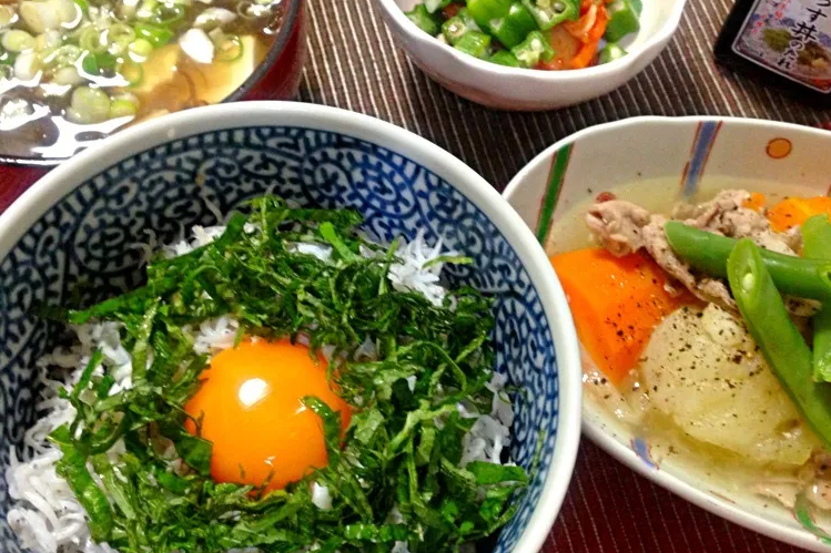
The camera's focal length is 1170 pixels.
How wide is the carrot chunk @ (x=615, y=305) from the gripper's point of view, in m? about 0.027 m
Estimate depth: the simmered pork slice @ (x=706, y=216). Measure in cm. about 30.3 cm
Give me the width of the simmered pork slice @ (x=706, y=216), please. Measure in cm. about 2.0 cm
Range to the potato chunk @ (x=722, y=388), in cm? about 27.5 cm
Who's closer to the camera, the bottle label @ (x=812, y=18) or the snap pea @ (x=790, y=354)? the snap pea
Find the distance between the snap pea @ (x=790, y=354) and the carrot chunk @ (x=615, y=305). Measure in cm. about 4.3 cm
